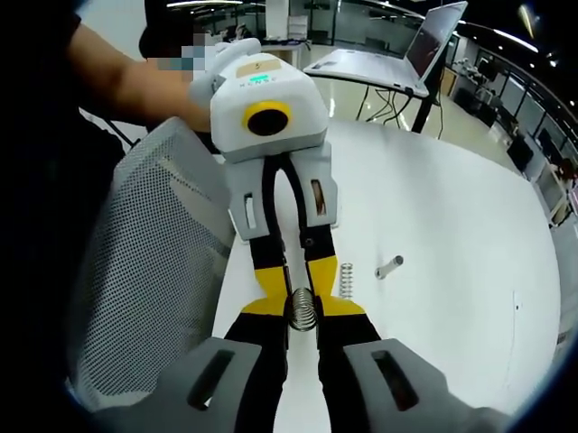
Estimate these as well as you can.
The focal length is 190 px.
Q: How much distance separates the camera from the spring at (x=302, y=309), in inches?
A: It's about 4.3 inches away.
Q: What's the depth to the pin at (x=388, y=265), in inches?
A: Estimated at 7.7 inches.
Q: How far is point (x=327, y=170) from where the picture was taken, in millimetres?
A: About 134 millimetres from the camera.
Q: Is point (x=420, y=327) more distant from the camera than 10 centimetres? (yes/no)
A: Yes
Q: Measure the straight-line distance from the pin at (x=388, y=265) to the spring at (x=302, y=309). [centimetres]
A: 13.3 centimetres or so.
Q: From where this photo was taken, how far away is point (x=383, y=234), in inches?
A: 10.3 inches, roughly.
